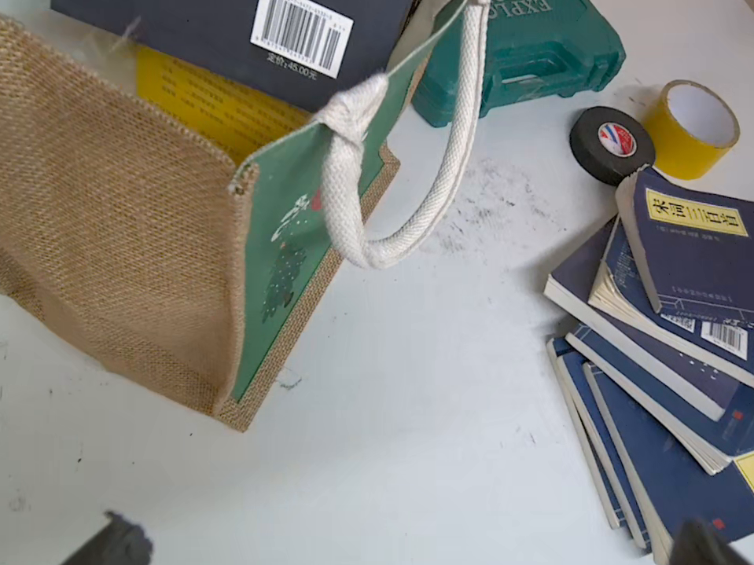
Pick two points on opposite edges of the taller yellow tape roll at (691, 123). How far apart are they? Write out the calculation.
Physical size: about 7.9 cm
Edges: (658, 102), (716, 160)
Size in the image = sqrt((716 - 658)^2 + (160 - 102)^2) = 82 px
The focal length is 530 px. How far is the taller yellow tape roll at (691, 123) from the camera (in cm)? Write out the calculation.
Distance = focal length * physical size / size in the image = 530 * 7.9 / 82 = 51.1 cm
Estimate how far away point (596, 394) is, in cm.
38.2
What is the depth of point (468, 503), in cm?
34.8
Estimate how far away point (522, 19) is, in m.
0.540
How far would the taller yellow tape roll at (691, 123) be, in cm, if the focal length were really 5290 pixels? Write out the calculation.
Distance = focal length * physical size / size in the image = 5290 * 7.9 / 82 = 509.6 cm
